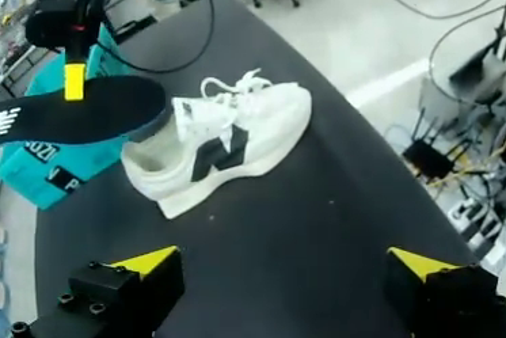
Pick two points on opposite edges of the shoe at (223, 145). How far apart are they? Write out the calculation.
Physical size: about 12.3 cm
Opposite edges: (200, 98), (239, 177)
Size in pixels = sqrt((239 - 200)^2 + (177 - 98)^2) = 88 px
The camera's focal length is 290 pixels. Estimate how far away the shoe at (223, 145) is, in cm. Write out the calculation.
Depth = focal length * physical size / size in pixels = 290 * 12.3 / 88 = 40.5 cm
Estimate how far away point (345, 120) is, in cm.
43.7
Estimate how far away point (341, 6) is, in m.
2.19
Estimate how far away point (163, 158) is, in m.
0.38
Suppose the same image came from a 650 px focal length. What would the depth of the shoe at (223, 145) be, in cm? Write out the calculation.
Depth = focal length * physical size / size in pixels = 650 * 12.3 / 88 = 90.9 cm
